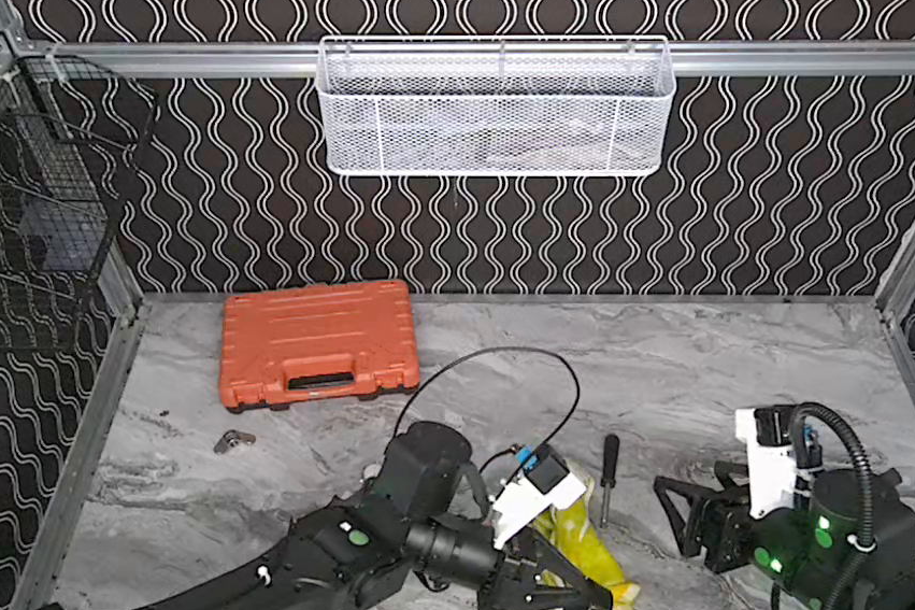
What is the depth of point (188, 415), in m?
1.09
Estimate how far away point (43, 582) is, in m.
0.98
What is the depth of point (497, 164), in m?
0.93
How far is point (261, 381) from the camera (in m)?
1.06
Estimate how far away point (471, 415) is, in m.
1.09
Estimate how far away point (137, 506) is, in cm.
101.2
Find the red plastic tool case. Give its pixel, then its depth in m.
(355, 341), 1.127 m
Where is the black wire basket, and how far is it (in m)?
(4, 237), 0.960 m
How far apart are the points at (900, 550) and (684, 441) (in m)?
0.53
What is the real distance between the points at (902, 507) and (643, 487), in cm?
48.3
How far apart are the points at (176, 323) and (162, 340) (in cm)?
3.9
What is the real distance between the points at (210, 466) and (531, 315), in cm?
51.4
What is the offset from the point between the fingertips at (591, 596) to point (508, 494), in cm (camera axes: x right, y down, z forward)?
-7.7, -9.6, -3.4
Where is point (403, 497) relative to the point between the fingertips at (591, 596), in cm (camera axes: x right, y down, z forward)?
-16.1, -10.0, -8.3
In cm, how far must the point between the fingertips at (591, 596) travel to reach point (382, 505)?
21.3
